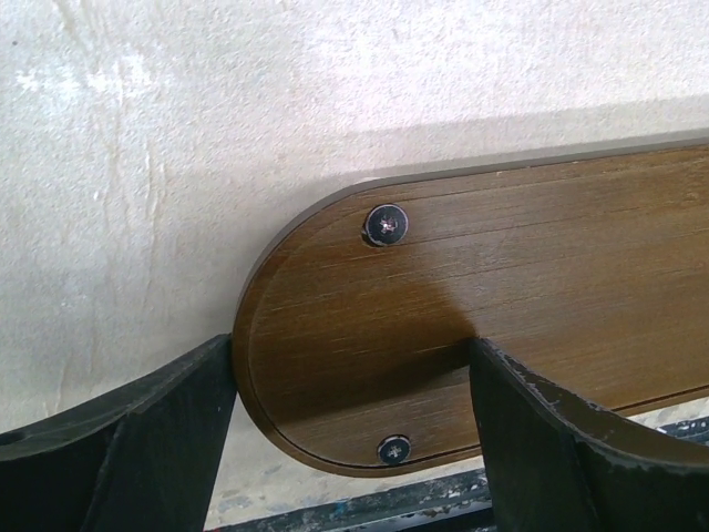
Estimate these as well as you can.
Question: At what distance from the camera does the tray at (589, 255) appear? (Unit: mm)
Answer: roughly 148 mm

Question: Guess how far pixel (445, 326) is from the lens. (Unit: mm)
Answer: roughly 147 mm

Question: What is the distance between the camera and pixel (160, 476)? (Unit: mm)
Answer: roughly 94 mm

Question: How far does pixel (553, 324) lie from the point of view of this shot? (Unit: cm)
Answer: roughly 15.5 cm

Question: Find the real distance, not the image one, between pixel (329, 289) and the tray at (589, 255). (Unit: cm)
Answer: roughly 8.3 cm

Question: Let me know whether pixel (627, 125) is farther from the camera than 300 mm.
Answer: nope

